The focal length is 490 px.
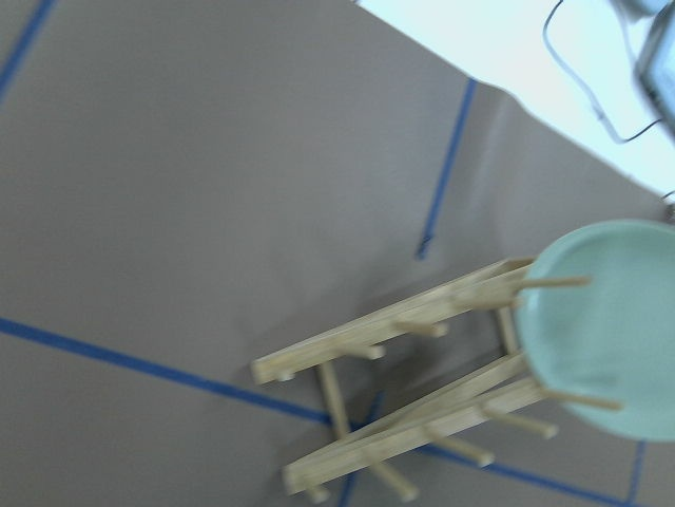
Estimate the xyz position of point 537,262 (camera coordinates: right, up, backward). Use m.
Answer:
(0.172, -0.006, -0.422)

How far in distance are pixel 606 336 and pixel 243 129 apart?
14.69 inches

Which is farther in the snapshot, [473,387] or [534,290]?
[473,387]

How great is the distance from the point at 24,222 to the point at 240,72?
0.739 feet

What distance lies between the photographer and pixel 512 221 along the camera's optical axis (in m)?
0.58

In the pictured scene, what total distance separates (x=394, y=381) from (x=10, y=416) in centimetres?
33.0

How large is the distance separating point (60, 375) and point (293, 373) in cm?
19.0

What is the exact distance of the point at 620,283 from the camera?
428 millimetres

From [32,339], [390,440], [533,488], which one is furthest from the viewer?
[533,488]

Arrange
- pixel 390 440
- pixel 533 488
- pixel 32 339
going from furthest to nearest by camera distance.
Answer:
pixel 533 488 > pixel 390 440 > pixel 32 339

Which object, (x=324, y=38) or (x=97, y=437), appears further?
(x=324, y=38)

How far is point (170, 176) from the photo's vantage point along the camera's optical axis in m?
0.42

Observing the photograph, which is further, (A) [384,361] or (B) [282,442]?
(A) [384,361]

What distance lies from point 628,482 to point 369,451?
408 millimetres

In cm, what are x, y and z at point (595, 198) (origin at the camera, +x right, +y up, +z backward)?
(33.6, 7.5, -63.8)

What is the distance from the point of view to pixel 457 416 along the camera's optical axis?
424 millimetres

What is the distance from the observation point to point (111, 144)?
0.41 metres

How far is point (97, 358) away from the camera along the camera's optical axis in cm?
39.1

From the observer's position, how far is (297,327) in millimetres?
460

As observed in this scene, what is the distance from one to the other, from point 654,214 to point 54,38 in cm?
74.6

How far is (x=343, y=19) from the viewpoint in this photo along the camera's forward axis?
507 mm

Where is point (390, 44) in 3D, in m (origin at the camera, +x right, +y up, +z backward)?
(0.058, 0.227, -0.529)

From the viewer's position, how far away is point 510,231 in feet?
1.89
